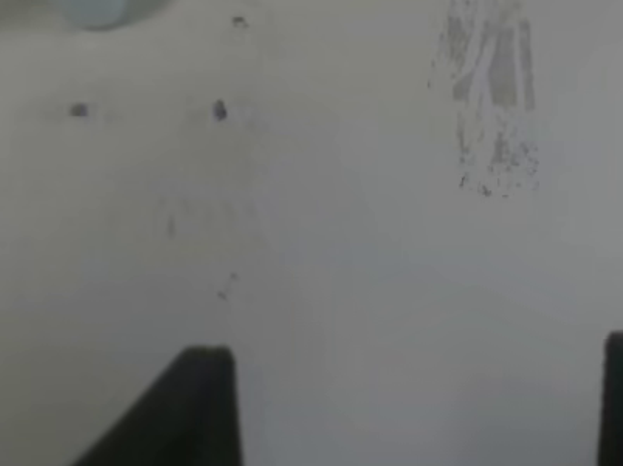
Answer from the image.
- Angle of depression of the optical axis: 57°
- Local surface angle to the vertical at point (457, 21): 90°
